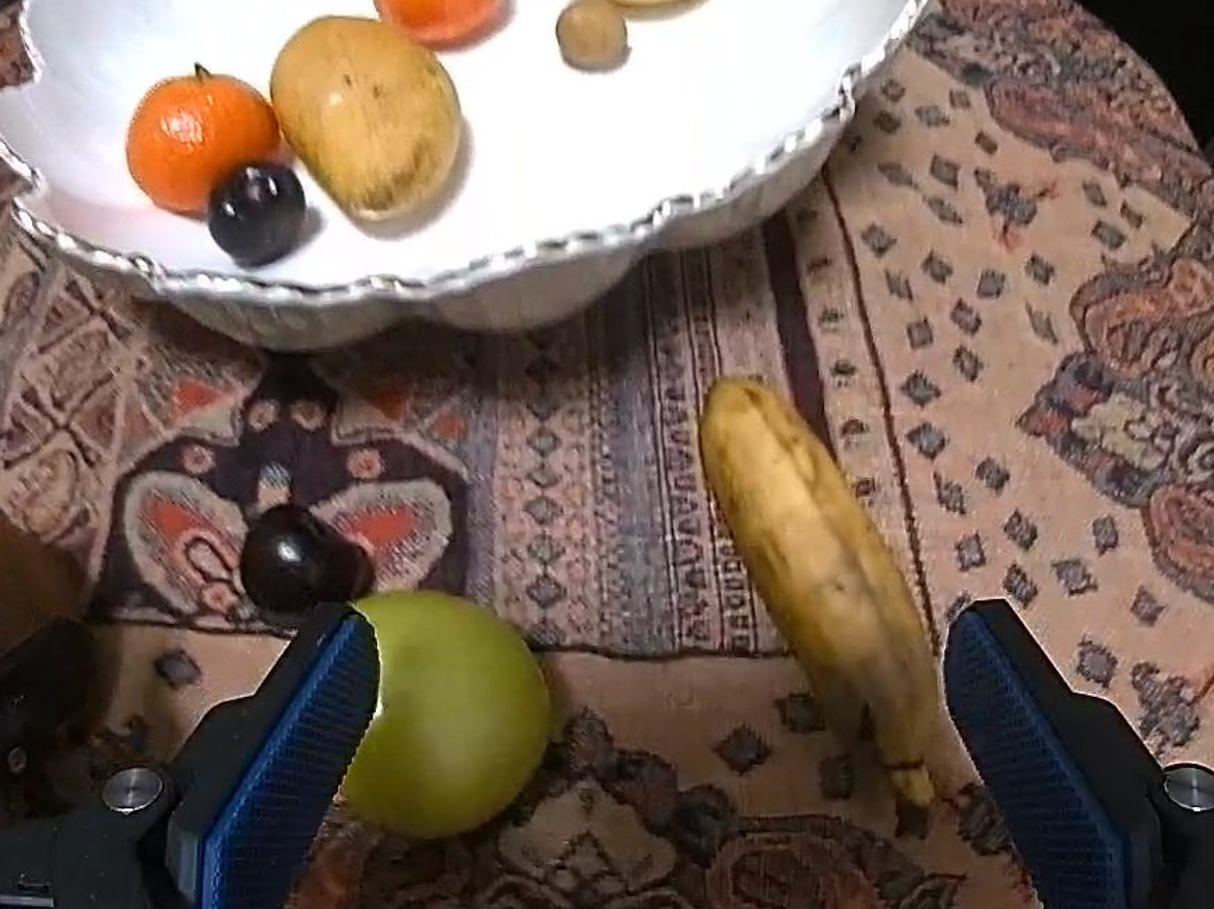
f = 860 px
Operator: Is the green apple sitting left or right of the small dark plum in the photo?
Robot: Right
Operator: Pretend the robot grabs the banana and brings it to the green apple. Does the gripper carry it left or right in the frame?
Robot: Left
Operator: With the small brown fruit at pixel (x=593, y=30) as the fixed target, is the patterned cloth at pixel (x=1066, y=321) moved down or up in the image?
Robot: Up
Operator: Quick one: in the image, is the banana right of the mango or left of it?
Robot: Right
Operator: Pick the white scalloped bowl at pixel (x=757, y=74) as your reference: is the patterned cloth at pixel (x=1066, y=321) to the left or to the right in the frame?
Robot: Right
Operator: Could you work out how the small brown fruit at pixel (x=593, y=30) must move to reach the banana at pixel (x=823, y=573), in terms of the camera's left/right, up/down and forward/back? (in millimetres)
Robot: Right 52 millimeters, then down 146 millimeters, then back 95 millimeters
